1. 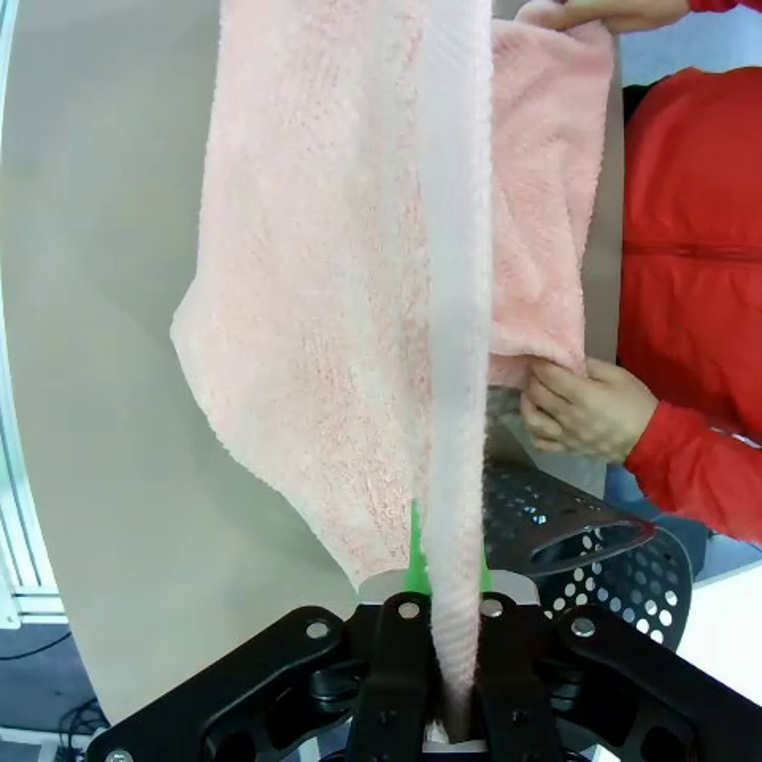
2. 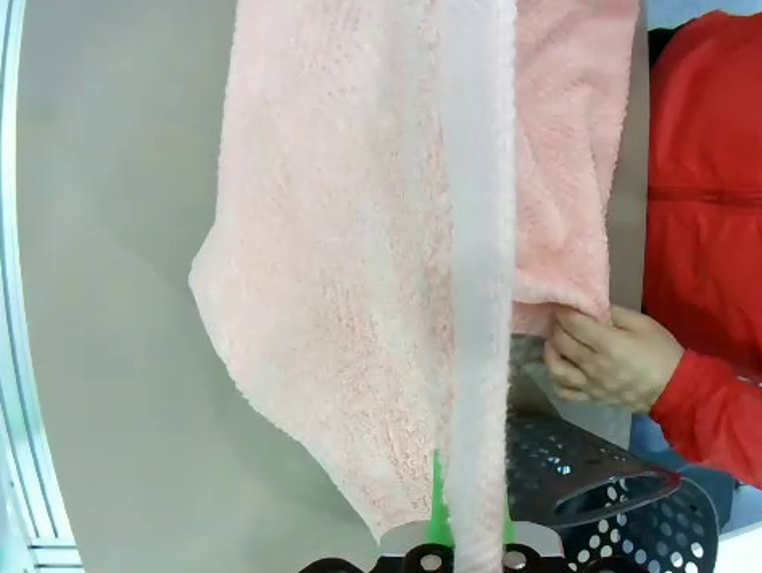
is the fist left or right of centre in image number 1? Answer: right
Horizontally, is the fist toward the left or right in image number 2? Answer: right
